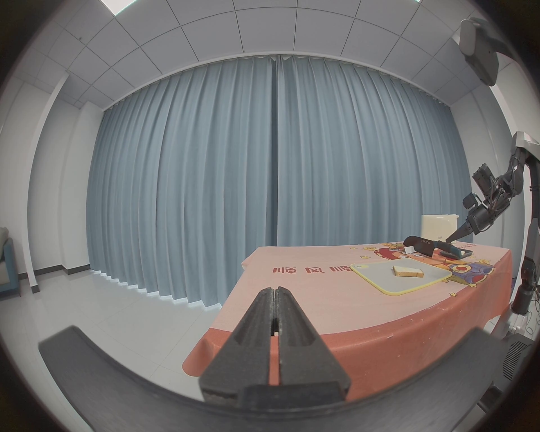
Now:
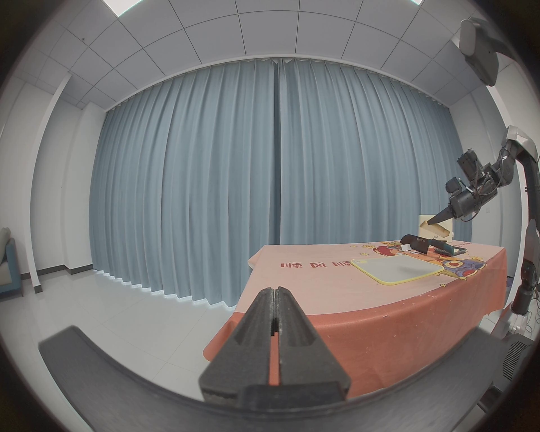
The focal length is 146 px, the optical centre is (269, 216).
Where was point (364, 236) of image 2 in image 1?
[365, 236]
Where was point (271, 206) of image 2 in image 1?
[268, 206]
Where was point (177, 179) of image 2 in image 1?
[172, 178]
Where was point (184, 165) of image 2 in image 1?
[179, 164]
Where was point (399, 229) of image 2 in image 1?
[400, 229]
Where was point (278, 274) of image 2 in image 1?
[269, 280]
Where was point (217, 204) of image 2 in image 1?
[213, 204]
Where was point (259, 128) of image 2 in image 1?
[256, 125]
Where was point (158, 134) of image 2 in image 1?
[154, 132]
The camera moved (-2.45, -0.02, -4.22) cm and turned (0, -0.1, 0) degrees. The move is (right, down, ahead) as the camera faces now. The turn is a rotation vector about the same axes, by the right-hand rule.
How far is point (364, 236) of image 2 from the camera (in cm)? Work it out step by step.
In image 1: (365, 236)
Lens distortion: too large to triangulate
Depth by eye ~ 119.7 cm
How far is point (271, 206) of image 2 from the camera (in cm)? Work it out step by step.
In image 1: (268, 206)
Lens distortion: small
With the camera's turn undone = (268, 206) rotated by (0, 0.1, 0) degrees = (268, 206)
Disparity in x = 268 - 271 = -3 px, too small to triangulate
Depth by eye ~ 121.9 cm
